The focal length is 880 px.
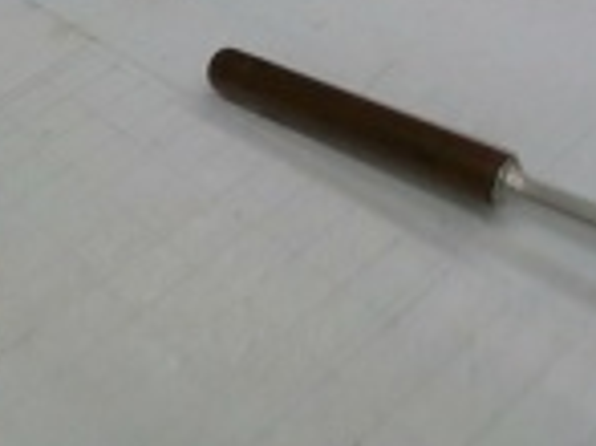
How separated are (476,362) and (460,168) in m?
0.059

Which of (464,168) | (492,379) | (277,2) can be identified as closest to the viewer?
(492,379)

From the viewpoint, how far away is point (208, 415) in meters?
0.233

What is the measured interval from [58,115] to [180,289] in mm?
116

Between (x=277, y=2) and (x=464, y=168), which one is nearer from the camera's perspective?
(x=464, y=168)

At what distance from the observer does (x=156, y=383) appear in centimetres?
24.3

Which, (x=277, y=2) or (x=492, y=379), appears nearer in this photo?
(x=492, y=379)

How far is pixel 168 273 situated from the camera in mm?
271

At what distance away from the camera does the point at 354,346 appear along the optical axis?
24.2cm

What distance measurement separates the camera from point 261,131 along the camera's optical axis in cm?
31.4

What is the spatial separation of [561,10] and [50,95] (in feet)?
0.667

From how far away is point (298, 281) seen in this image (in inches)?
10.30

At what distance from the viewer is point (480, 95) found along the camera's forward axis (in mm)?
310

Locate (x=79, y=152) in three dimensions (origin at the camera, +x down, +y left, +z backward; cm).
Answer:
(-2.7, 8.2, -32.3)

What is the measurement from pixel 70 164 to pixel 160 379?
109 mm

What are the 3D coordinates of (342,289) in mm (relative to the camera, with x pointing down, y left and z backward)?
(19, -12, -257)

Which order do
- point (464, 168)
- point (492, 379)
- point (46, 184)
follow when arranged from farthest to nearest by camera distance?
point (46, 184) > point (464, 168) > point (492, 379)

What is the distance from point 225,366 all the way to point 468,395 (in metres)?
0.064

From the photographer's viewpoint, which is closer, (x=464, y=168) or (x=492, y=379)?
(x=492, y=379)

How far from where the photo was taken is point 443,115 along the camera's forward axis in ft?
1.004

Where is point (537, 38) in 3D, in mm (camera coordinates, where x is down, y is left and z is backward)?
(-68, -87, -329)

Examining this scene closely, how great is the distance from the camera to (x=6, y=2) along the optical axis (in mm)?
419

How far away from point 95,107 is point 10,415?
14.1cm
